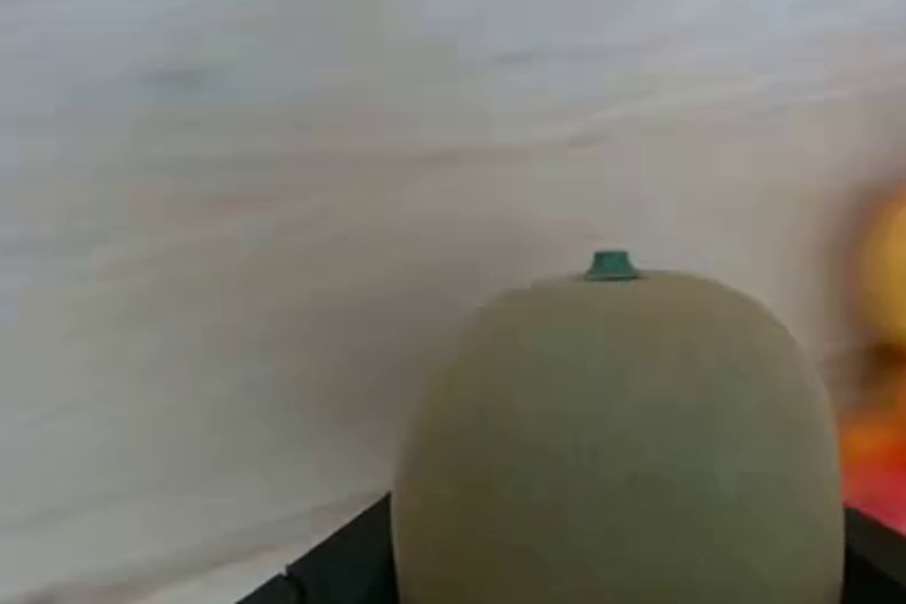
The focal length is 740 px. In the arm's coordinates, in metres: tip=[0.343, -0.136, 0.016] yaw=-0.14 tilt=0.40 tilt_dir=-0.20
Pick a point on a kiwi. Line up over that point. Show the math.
Kiwi: pixel (616, 529)
Where the gripper would land: (605, 507)
Offset right in the picture ≈ -0.017 m
Offset up in the picture ≈ 0.020 m, after correcting for the viewing angle (in raw pixels, the point is below the landing spot)
Picture right, in the arm's axes = (cos(yaw), sin(yaw)) = (cos(-0.14), sin(-0.14)) = (0.990, -0.140)
Picture up, in the arm's axes = (-sin(yaw), cos(yaw)) = (0.140, 0.990)
Move = offset right · picture right + offset up · picture up = -0.017 · (0.990, -0.140) + 0.020 · (0.140, 0.990) = (-0.014, 0.022) m
New position = tip + move = (0.343, -0.136) + (-0.014, 0.022) = (0.329, -0.114) m
Distance to move = √((-0.014)² + 0.022²) = 0.026 m
Lined up before the move (within 0.02 m)? 0.026 ≥ 0.02, so no
